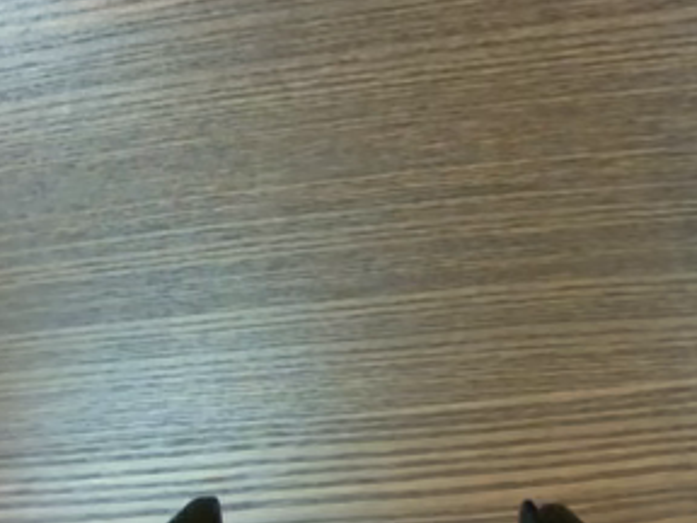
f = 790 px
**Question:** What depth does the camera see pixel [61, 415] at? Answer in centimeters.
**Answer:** Close to 24.1 centimeters.

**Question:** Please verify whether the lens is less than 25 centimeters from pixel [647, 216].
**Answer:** yes

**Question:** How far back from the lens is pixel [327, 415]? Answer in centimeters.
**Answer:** It's about 22.6 centimeters away.

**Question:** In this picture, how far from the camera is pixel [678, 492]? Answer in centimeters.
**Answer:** Around 22.0 centimeters.

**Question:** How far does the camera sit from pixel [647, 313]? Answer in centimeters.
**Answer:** About 19.9 centimeters from the camera.

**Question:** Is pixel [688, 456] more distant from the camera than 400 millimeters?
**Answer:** no

